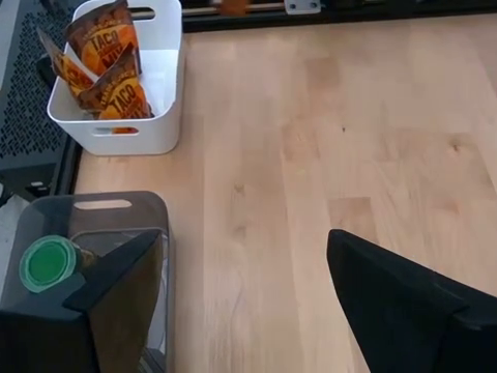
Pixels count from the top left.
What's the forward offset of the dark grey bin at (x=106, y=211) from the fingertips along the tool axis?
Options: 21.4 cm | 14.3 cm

21.4 cm

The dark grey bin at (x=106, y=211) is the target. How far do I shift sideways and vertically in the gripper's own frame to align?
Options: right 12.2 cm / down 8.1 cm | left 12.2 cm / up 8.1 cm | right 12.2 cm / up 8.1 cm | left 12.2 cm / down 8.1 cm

left 12.2 cm / down 8.1 cm

